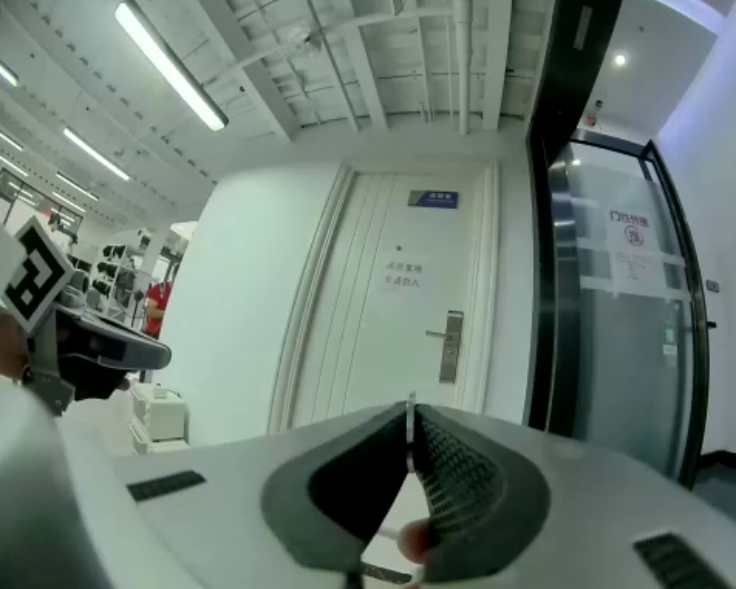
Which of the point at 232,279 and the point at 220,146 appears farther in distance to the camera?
the point at 220,146

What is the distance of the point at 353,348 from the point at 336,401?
27.3cm

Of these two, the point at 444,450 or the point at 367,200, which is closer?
the point at 444,450

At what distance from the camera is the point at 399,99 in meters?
1.57

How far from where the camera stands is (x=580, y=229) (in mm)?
812

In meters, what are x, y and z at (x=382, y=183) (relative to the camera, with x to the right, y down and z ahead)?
(0.081, -0.746, 1.484)

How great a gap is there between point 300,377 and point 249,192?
1522 millimetres

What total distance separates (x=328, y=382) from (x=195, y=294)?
122.4cm

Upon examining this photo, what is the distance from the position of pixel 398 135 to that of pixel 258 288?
1.49 m

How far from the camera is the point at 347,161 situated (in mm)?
1613

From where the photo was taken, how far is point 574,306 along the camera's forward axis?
0.72 m

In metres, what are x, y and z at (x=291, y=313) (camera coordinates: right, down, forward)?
(-0.421, 0.101, 1.286)

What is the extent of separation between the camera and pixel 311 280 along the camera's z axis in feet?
4.38

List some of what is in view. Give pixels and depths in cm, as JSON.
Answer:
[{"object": "key", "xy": [412, 411], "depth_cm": 9.8}]

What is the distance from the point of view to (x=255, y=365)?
4.092 ft

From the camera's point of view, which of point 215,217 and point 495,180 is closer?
point 495,180

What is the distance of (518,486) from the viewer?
4.2cm

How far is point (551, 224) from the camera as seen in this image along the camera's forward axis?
0.90 metres
